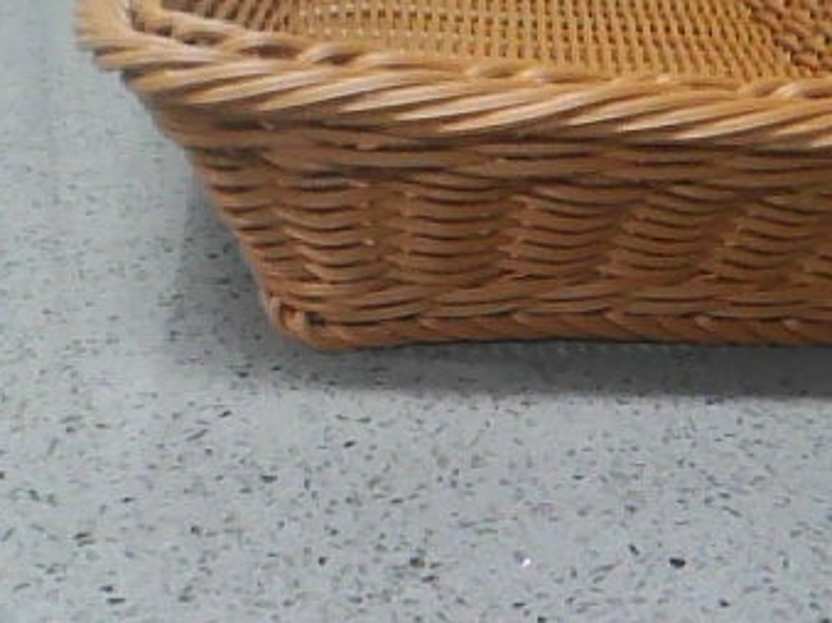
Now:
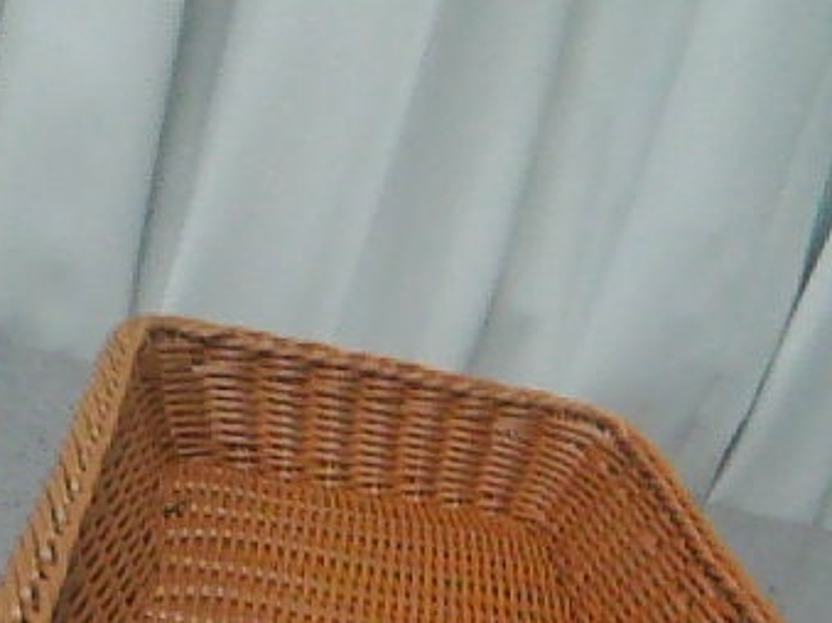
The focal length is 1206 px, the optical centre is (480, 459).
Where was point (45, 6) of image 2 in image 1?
out of view
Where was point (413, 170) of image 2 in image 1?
out of view
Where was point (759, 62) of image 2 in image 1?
out of view
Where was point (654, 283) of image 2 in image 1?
out of view
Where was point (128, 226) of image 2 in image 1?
out of view
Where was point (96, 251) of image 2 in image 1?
out of view
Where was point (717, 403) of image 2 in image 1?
out of view
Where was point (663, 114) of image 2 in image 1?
out of view
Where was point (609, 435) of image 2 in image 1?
out of view
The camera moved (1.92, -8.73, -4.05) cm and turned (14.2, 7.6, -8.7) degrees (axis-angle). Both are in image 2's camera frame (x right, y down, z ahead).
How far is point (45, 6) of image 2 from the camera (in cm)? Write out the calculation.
Same point in image 1: out of view, so can't triangulate
Estimated depth ≈ 55.3 cm
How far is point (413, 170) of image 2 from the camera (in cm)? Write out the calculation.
Same point in image 1: out of view, so can't triangulate
Estimated depth ≈ 61.6 cm
